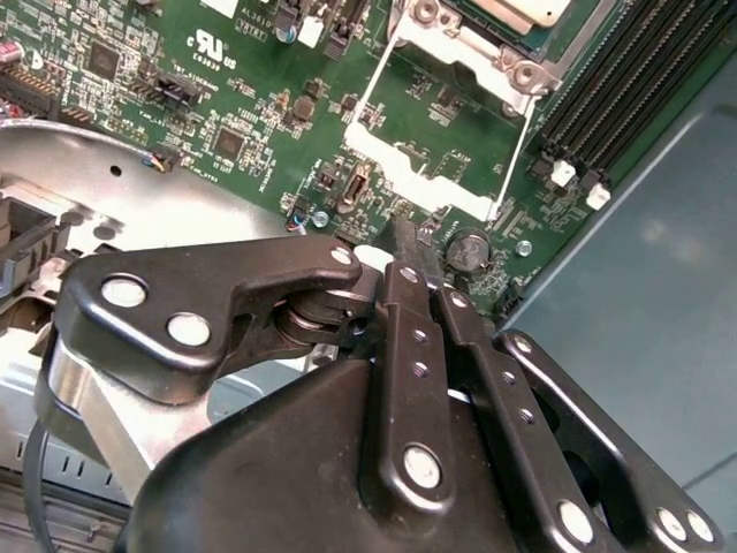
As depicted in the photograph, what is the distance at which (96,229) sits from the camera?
0.240 m

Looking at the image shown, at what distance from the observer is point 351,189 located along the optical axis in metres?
0.199

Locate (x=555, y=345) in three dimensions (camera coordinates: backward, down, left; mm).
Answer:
(-203, 32, -84)

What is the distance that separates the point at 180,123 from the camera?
0.198 metres

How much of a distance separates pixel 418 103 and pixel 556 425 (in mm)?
139

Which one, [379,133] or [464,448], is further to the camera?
[379,133]

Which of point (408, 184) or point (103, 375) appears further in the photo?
point (408, 184)

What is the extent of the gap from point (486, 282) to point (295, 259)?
156 mm

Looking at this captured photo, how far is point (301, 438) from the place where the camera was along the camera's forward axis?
64mm

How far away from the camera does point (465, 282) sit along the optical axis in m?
0.237

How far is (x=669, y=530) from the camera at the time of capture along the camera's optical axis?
0.078m

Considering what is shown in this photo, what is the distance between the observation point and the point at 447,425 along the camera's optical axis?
0.237 ft

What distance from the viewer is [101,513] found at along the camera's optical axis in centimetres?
20.7

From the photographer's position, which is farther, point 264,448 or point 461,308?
point 461,308

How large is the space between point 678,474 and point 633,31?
0.157 meters

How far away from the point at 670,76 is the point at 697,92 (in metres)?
0.017

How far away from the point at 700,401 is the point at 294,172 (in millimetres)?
174

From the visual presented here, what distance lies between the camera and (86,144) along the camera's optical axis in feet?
0.718

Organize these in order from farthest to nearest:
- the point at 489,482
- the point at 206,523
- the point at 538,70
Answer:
1. the point at 538,70
2. the point at 489,482
3. the point at 206,523

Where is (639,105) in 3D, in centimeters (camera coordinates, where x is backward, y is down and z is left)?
(-18.8, -7.0, -11.3)

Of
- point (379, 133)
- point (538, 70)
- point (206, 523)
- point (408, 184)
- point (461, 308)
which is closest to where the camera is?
point (206, 523)

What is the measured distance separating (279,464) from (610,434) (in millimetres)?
75

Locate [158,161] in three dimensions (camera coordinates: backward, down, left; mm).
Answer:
(-186, -46, 86)
